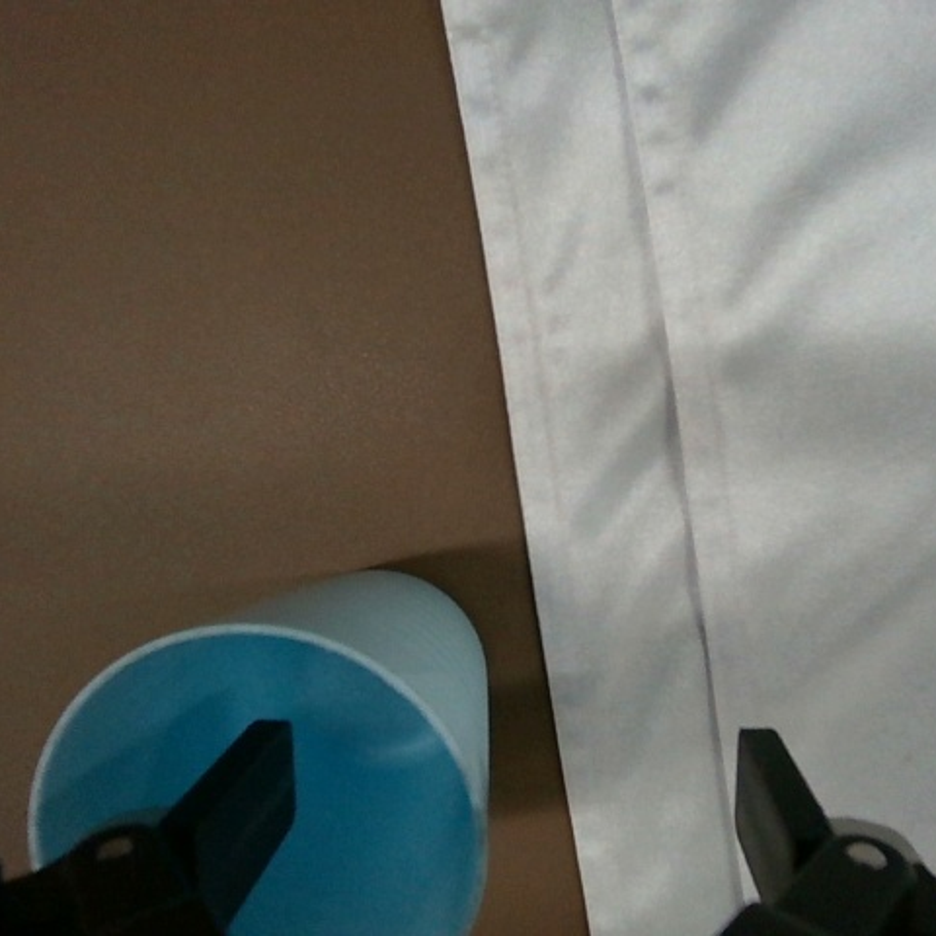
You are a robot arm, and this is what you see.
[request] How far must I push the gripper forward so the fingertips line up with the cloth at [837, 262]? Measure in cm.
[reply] ~3.7 centimeters.
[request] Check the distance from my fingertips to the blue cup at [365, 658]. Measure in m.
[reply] ~0.054 meters.
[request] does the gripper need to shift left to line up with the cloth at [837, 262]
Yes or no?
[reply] No.
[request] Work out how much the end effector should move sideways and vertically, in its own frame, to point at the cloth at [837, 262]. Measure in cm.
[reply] Right: 8.0 centimeters, up: 11.4 centimeters.
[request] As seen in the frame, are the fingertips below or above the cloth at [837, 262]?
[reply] Below.
